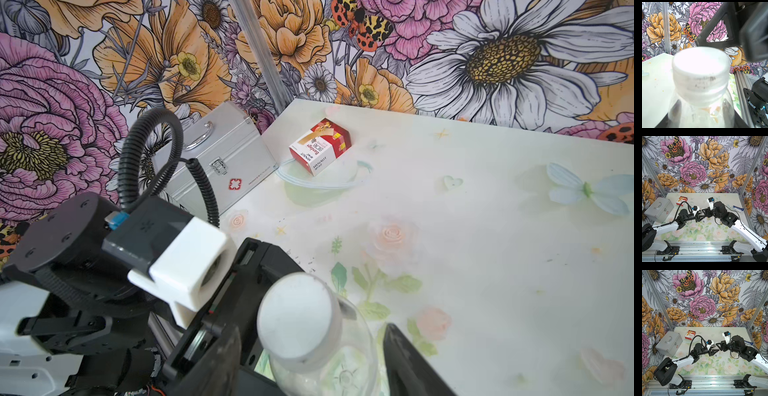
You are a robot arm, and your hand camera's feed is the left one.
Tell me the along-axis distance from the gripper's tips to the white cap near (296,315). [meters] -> ~0.008 m
